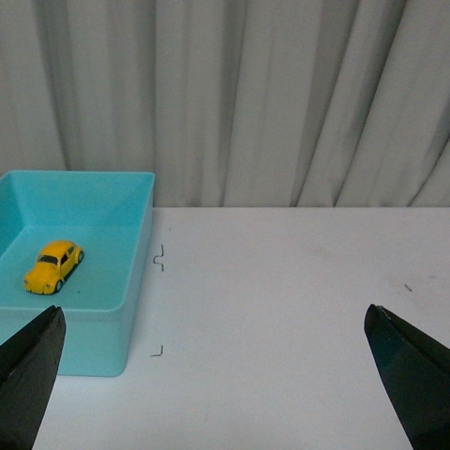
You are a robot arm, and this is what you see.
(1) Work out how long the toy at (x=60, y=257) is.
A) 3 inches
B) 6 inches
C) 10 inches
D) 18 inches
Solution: A
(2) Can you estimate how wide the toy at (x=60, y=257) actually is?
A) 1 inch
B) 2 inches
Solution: B
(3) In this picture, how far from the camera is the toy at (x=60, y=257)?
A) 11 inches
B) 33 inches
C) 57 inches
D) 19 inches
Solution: D
